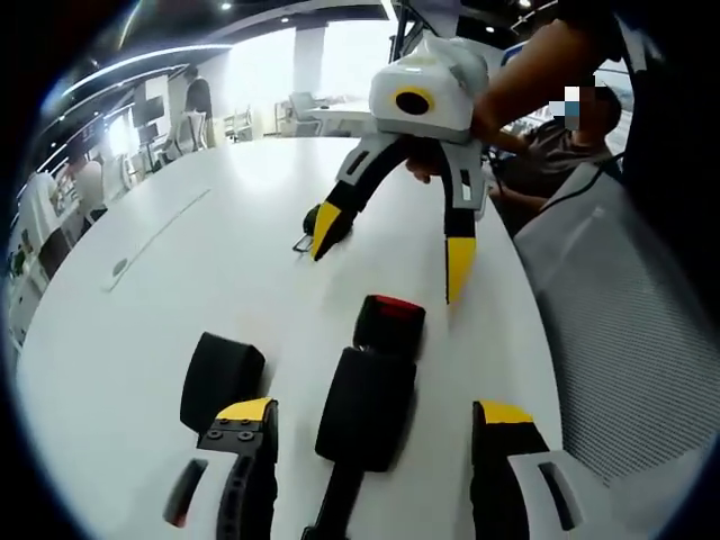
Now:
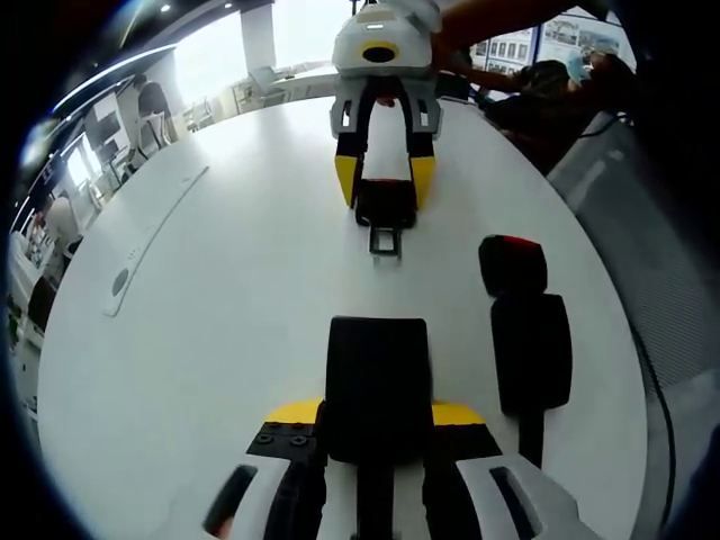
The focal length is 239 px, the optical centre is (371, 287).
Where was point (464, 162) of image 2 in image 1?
[415, 217]
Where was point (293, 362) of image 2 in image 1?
hidden
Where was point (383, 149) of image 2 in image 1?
hidden
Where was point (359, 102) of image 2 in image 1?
moved
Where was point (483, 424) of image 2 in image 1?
on the gripper
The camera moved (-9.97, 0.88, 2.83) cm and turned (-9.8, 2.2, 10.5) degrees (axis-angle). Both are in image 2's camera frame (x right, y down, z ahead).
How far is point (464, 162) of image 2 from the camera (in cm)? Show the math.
Match in image 1: (415, 217)
Lens distortion: too large to triangulate
Estimated depth ≈ 27.5 cm
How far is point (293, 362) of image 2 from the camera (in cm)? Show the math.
Match in image 1: hidden, so can't triangulate
Estimated depth ≈ 13.8 cm
